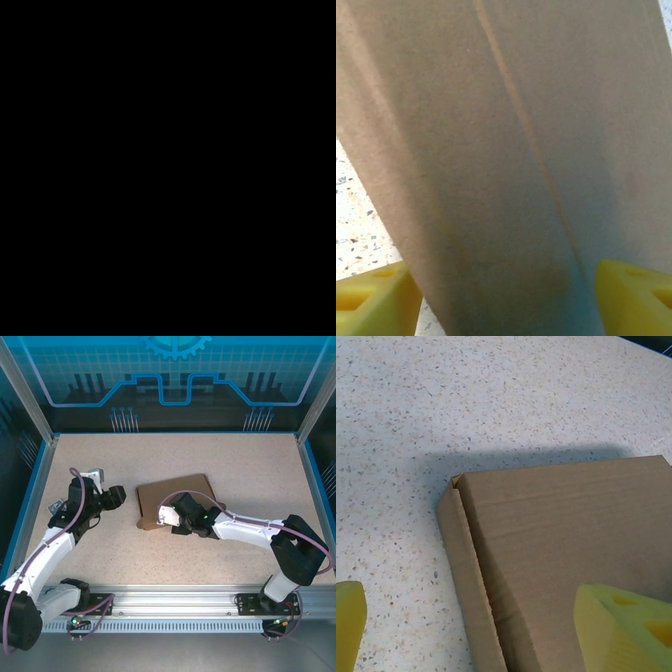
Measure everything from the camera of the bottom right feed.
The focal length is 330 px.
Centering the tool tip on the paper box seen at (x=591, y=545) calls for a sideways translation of 3.8 in right.
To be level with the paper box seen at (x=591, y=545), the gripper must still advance 5.6 in.
